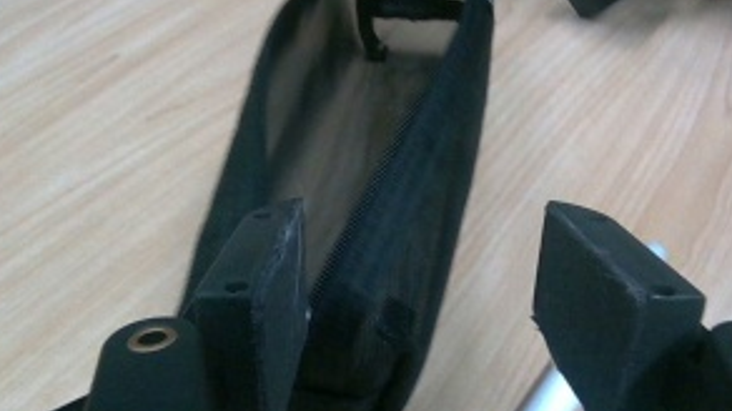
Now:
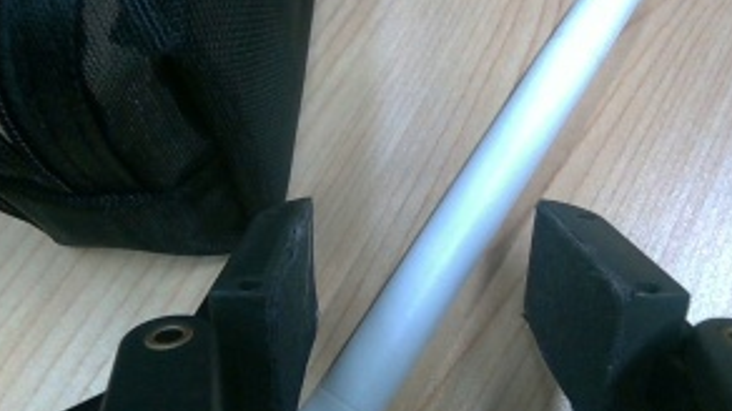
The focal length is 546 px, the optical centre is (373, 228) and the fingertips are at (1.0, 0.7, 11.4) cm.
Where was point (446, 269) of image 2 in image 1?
out of view
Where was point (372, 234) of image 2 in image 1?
[484, 405]
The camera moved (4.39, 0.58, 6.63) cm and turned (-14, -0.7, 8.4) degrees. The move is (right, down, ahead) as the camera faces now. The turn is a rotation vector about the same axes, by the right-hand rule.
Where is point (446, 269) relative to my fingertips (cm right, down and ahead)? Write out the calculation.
Match in image 1: out of view, so can't triangulate
Depth by eye ≈ 11.1 cm
Right of the camera = (x − centre x) × depth / focal length = (446 − 373) × 11.1 / 546 = 1.5 cm
Down from the camera = (y − centre y) × depth / focal length = (269 − 228) × 11.1 / 546 = 0.8 cm
From the fingertips = (right, down, depth) − fingertips = (1.5, 0.8, 11.1) − (1.0, 0.7, 11.4) = (0.5, 0.1, -0.3) cm
Would closing now pinch that exact spot? yes
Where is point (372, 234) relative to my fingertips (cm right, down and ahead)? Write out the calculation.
Match in image 1: (484, 405)
Lens distortion: small
Without the rotation = (484, 405) rotated by (14, 0.7, -8.4) degrees = (500, 249)
Disparity in x = 500 − 372 = 128 px
Pixels from centre = 500 − 373 = 127 px
Depth = (focal length × move right − pixels from centre × move ahead) / disparity = (546 × 4.39 − 127 × 6.63) / 128 = (2396.94 − 842.01) / 128 = 1554.93 / 128 = 12.1 cm
Right of the camera = (x − centre x) × depth / focal length = (372 − 373) × 12.1 / 546 = 0.0 cm
Down from the camera = (y − centre y) × depth / focal length = (234 − 228) × 12.1 / 546 = 0.1 cm
From the fingertips = (right, down, depth) − fingertips = (0.0, 0.1, 12.1) − (1.0, 0.7, 11.4) = (-1.0, -0.6, 0.7) cm
Would closing now pinch that exact spot? maybe
